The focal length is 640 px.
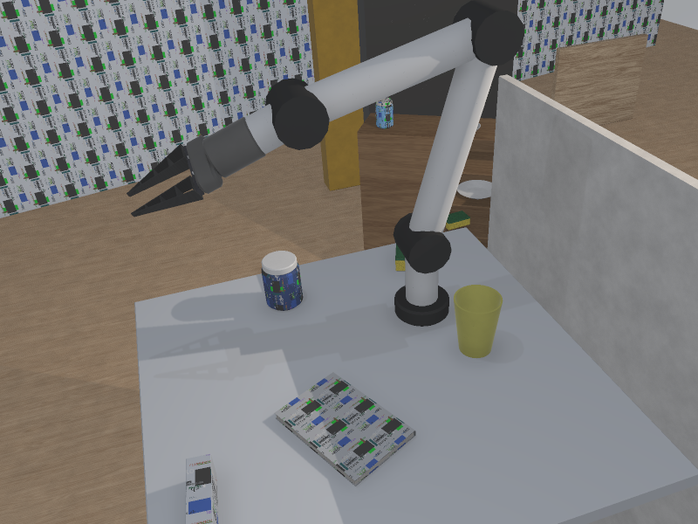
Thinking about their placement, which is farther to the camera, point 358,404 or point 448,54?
point 358,404

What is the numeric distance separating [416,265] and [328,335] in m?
0.222

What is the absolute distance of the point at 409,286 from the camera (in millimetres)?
1210

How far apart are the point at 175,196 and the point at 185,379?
364mm

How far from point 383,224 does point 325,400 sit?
1612 mm

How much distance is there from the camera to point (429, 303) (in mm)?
1221

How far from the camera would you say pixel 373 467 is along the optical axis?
0.955 m

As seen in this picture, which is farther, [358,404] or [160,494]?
[358,404]

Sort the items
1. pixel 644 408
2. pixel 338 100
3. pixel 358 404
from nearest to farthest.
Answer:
1. pixel 338 100
2. pixel 358 404
3. pixel 644 408

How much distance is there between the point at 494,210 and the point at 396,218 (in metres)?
1.089

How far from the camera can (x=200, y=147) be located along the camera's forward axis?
974 mm

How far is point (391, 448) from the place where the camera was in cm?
97.2

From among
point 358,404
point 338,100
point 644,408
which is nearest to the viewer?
point 338,100

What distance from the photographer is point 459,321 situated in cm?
111.1

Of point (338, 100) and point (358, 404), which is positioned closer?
point (338, 100)

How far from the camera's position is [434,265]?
3.800ft

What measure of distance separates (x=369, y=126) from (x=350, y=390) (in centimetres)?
158.8

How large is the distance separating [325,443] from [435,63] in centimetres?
60.2

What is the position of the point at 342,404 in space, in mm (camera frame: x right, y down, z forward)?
(-11, 235, 1053)

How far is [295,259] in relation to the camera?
1260 millimetres

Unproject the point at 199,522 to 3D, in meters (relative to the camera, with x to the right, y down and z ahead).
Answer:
(-0.198, 0.345, 0.846)

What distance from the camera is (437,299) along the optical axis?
1.236 metres

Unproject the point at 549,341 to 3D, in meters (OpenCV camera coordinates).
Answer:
(0.366, 0.144, 1.168)
